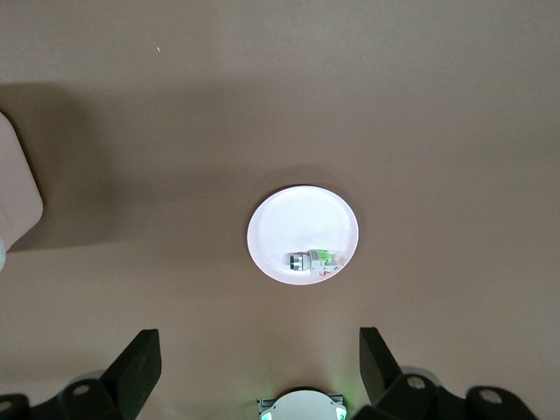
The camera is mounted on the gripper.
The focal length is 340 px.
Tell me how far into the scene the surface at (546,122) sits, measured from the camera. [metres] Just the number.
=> 0.51
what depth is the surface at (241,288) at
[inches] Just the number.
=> 24
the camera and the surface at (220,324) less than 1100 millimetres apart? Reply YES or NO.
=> YES
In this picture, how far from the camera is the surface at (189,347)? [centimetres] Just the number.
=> 67
